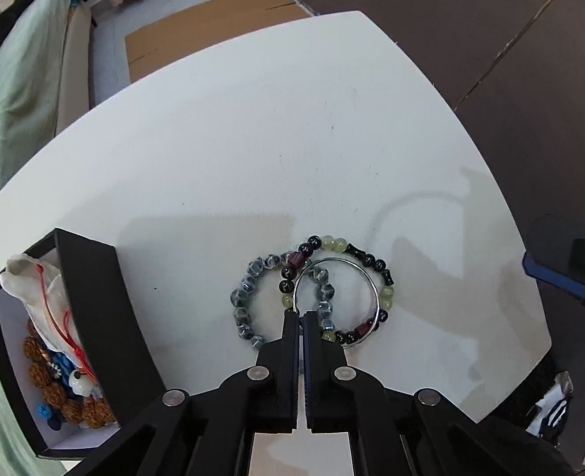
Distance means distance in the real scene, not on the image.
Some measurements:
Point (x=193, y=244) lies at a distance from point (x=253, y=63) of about 14.8 centimeters.
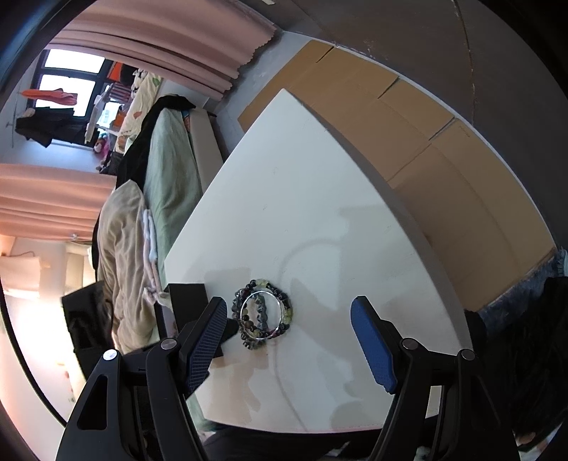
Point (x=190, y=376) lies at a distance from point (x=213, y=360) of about 27.6 centimeters.
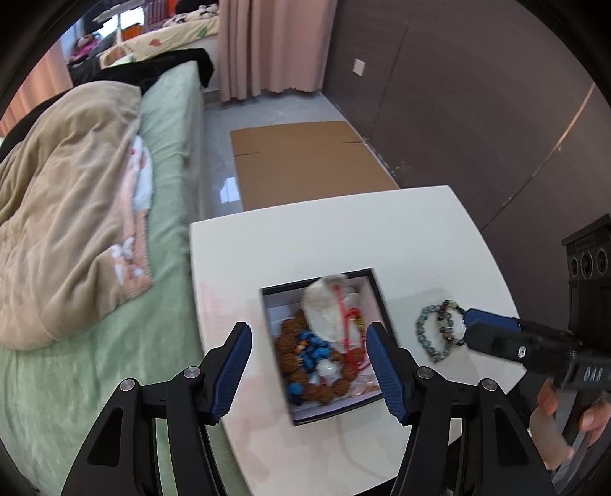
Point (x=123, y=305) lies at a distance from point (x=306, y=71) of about 162.9 centimeters.
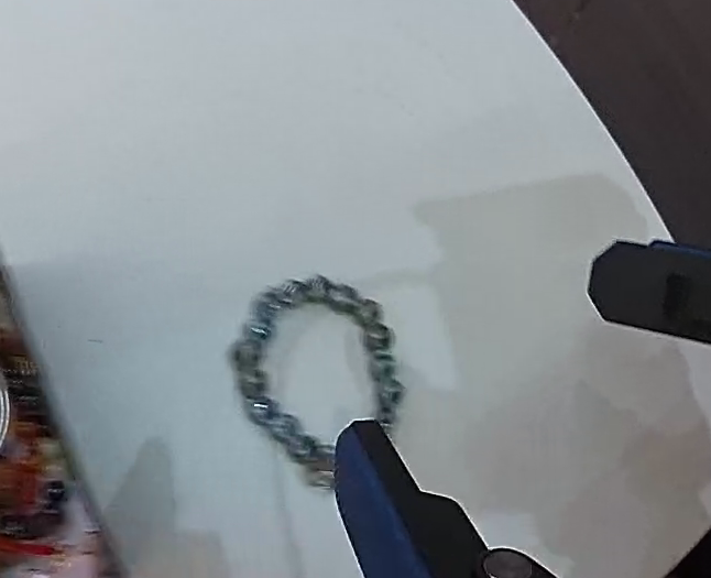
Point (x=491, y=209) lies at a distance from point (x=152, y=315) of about 14.7 centimeters.
